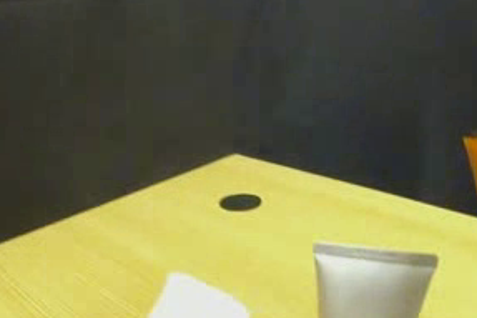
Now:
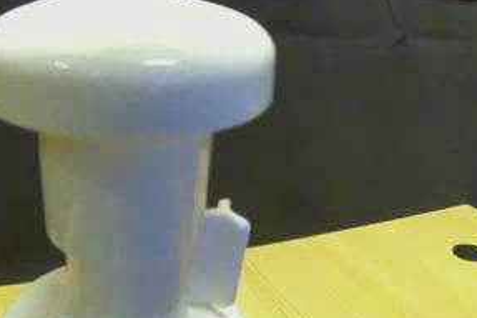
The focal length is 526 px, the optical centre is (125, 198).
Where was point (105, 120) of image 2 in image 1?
moved
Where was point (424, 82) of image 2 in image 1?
[143, 31]
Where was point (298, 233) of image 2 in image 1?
[43, 222]
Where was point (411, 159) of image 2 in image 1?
[150, 117]
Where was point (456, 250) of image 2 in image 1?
[224, 203]
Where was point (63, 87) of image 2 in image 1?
moved
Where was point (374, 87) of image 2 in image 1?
[81, 45]
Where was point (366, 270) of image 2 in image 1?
[118, 246]
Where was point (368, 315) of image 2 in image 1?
[121, 295]
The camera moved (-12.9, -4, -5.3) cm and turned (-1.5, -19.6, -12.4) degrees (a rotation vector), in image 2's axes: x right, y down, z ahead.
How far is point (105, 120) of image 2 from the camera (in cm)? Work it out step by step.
Same point in image 1: it moved, so can't triangulate
Depth by eye ≈ 6.2 cm
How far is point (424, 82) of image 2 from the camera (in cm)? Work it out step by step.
Same point in image 1: (143, 31)
Lens distortion: too large to triangulate
Depth by eye ≈ 62.7 cm
